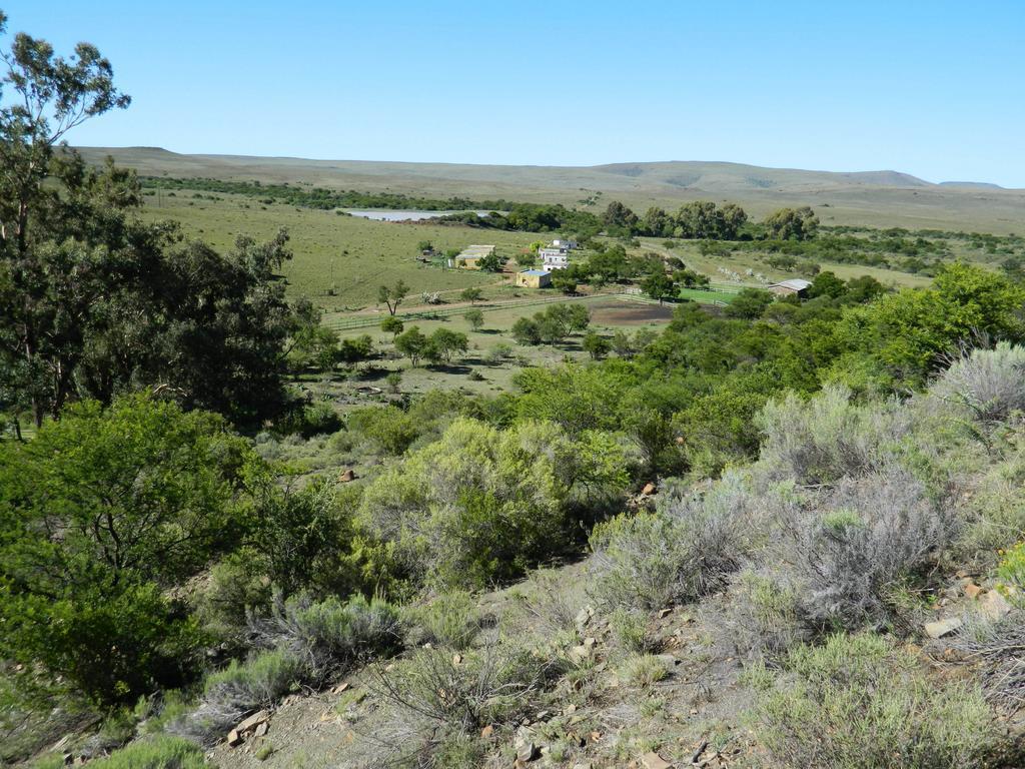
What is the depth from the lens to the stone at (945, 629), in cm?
500.8
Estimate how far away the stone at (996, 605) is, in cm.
494.5
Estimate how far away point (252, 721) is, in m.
6.92
